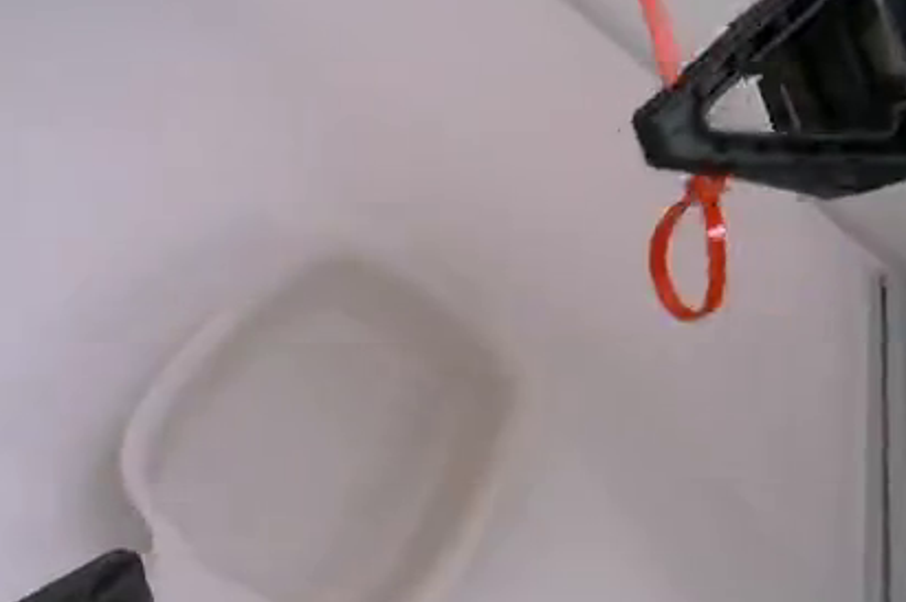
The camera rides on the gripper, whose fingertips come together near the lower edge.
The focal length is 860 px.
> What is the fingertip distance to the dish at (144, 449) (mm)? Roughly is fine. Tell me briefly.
Estimated at 278 mm.
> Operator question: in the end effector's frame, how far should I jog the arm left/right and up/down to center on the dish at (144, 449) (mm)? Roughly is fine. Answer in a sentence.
Go 160 mm left and 125 mm down.
